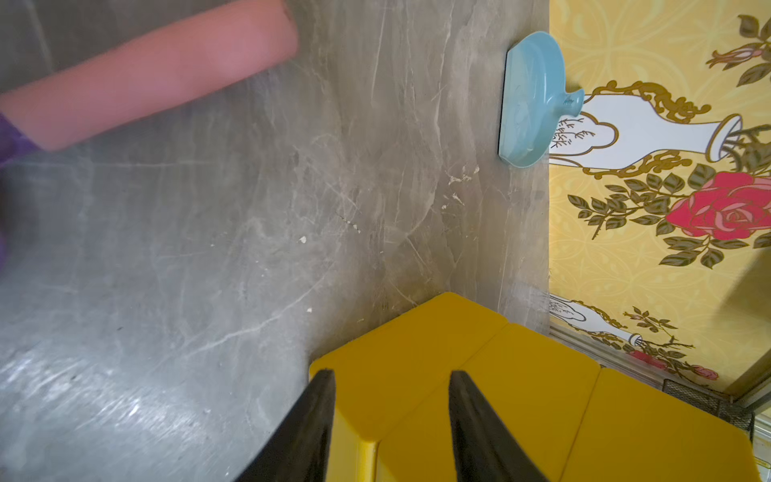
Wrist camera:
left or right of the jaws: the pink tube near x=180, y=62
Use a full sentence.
In the photo, the pink tube near x=180, y=62 is found to the left of the gripper.

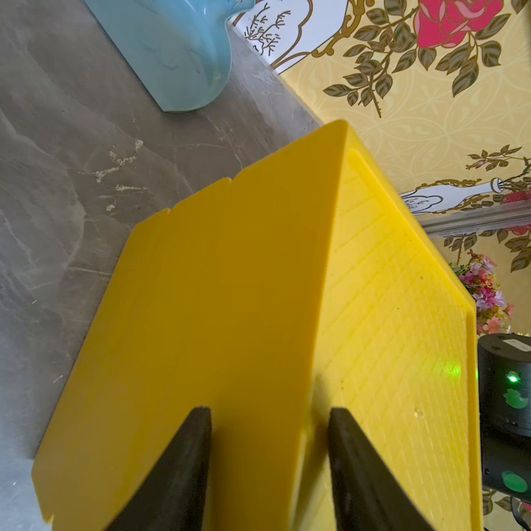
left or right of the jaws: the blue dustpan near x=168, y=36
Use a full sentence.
In the photo, the blue dustpan near x=168, y=36 is found to the left of the gripper.

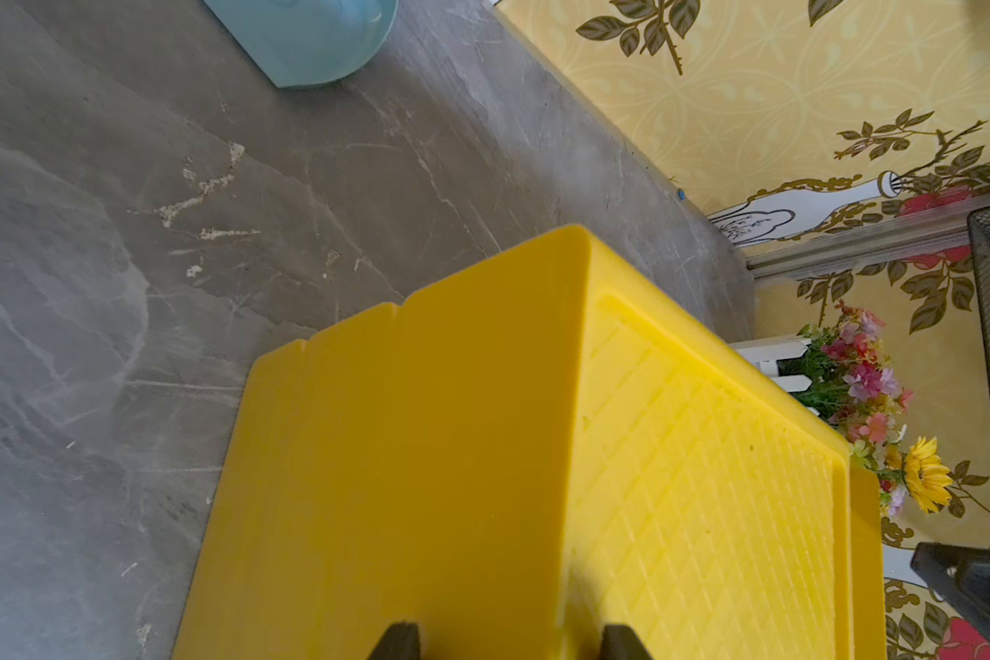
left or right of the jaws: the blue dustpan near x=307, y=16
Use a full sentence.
In the photo, the blue dustpan near x=307, y=16 is found to the left of the gripper.

